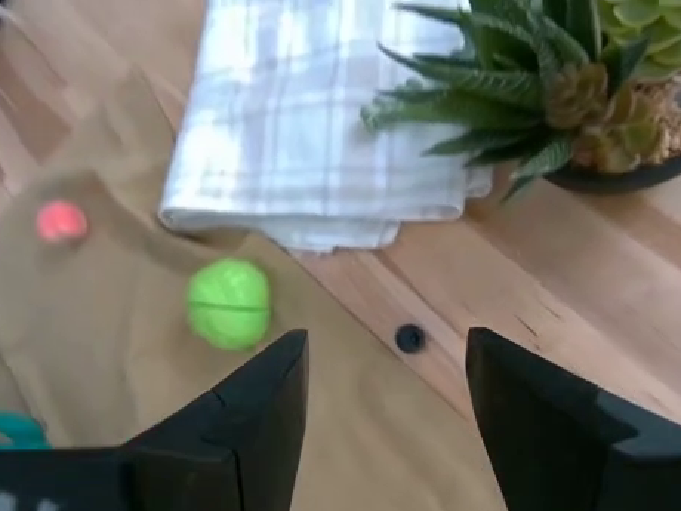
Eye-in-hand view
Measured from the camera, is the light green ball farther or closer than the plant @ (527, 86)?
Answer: farther
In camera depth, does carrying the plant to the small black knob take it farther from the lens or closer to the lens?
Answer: farther
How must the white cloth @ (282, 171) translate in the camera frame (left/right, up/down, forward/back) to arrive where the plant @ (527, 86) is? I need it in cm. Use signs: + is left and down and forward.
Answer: -10.2, -0.6, -12.2
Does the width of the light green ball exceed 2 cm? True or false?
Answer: True.
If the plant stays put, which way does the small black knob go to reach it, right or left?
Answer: right
